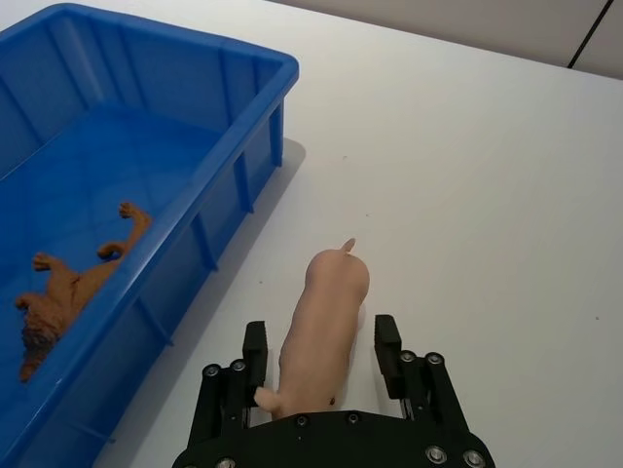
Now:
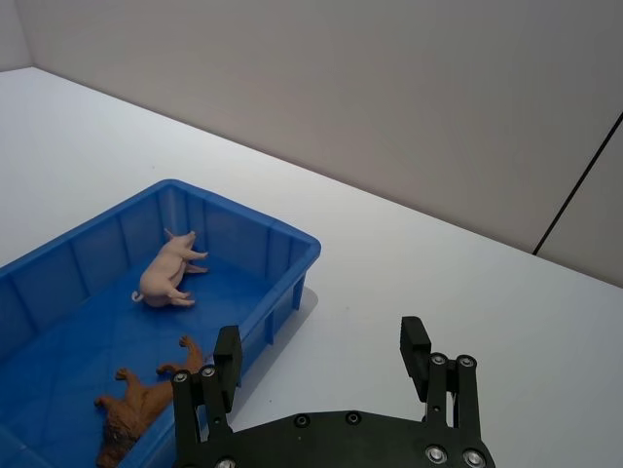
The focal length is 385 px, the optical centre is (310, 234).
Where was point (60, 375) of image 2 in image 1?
out of view
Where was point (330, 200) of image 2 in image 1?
[303, 34]
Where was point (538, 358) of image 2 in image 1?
[586, 181]
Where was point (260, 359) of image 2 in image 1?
[240, 228]
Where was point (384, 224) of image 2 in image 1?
[375, 54]
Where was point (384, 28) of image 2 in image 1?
out of view
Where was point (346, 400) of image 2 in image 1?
hidden
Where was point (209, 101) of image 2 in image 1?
out of view
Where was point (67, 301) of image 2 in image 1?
out of view
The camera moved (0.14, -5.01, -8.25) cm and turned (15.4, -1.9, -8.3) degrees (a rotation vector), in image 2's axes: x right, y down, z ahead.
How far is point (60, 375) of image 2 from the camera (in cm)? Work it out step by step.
In image 1: out of view, so can't triangulate
Estimated depth ≈ 29.1 cm
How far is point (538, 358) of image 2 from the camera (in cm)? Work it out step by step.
In image 1: (586, 181)
Lens distortion: small
Without the rotation = (586, 181) rotated by (-15.4, 1.9, 8.3) degrees = (607, 328)
Shift in x = 607 - 538 = 69 px
Pixels from centre = 607 - 310 = 297 px
Depth = (focal length * move right - pixels from centre * move ahead) / shift = (385 * 0.14 - 297 * (-8.25)) / 69 = (53.9 - (-2450.25)) / 69 = 2504.15 / 69 = 36.3 cm
